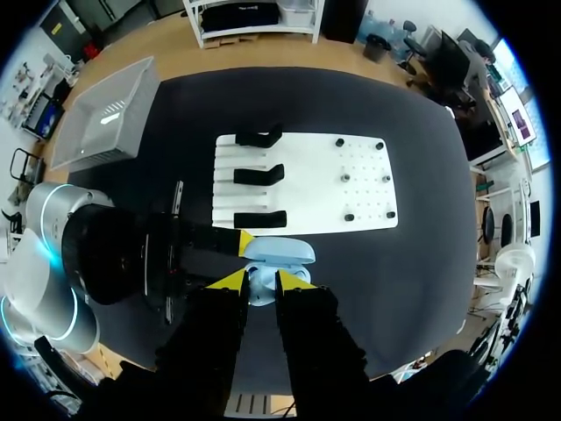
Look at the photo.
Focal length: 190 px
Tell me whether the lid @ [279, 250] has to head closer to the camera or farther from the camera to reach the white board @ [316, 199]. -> farther
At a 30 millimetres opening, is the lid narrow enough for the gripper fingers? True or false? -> True.
